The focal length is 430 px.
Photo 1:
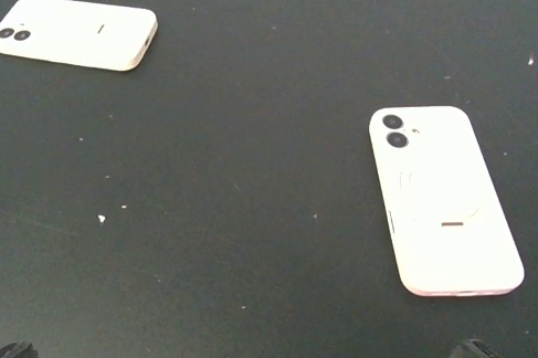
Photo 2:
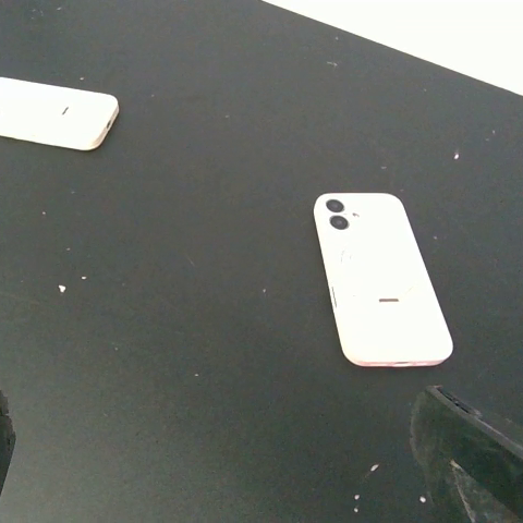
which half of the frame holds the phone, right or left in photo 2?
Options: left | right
right
